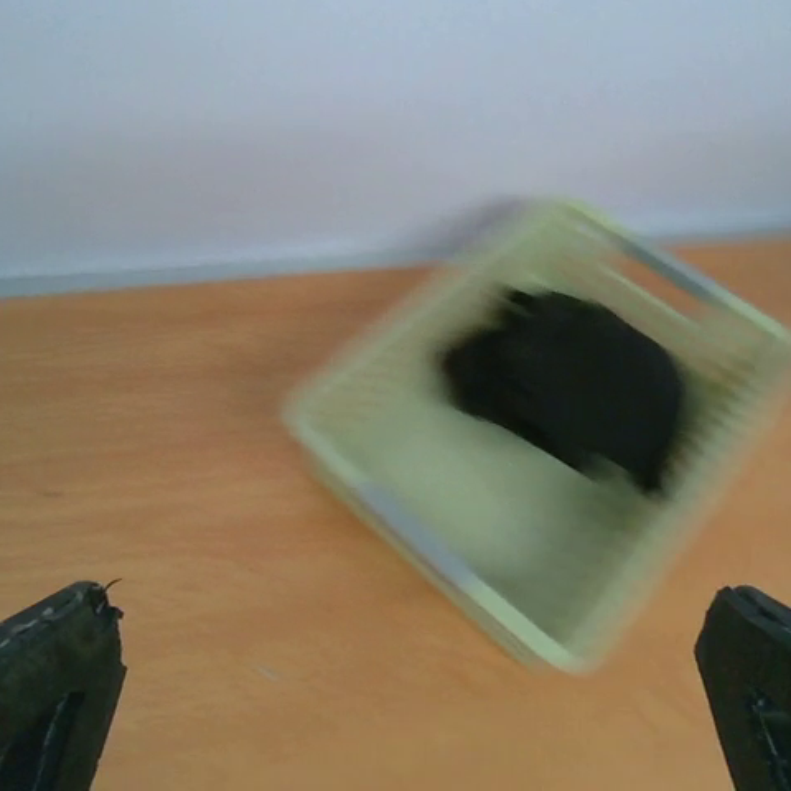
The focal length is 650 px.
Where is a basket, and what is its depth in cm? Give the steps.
Pixel: (549, 552)
Edge pixels: (399, 307), (694, 524)
Span in the image = sqrt((694 - 399)**2 + (524 - 307)**2) = 366 px
Actual span ~ 25.8 cm
Distance from the camera = focal length * actual span / span in the image = 650 * 25.8 / 366 = 45.8 cm
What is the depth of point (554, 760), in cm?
36.4
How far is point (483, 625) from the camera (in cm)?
38.2
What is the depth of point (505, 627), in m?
0.32
